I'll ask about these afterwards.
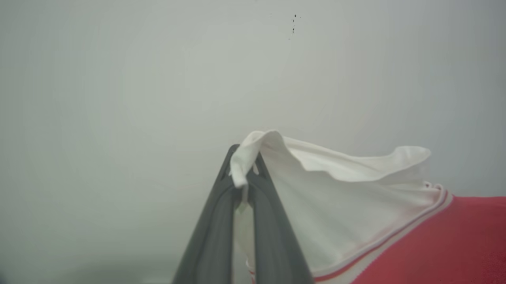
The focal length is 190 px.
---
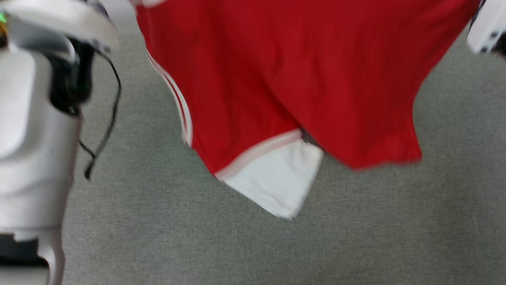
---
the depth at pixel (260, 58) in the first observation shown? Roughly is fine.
45 centimeters
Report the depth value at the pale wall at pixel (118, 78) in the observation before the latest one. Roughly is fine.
42 centimeters
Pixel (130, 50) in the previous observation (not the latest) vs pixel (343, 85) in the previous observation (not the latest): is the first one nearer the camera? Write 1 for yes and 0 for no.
1
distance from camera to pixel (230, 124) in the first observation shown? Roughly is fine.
48 centimeters
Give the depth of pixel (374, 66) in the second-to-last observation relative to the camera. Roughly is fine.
49 centimeters
